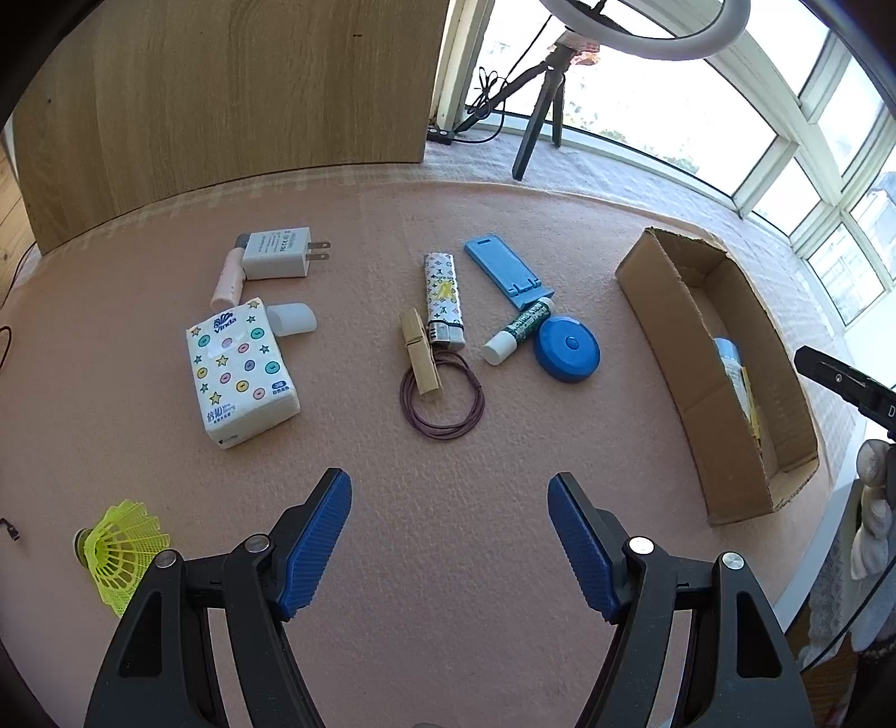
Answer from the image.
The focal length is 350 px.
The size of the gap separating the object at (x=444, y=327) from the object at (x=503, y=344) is 14mm.
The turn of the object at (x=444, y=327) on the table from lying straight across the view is 85°.
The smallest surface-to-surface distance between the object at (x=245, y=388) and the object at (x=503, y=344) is 115mm.
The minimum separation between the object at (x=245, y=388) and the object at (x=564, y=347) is 150mm.
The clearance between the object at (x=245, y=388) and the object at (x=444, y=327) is 87mm.
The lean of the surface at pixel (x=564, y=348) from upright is 89°.
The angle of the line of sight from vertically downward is 32°.
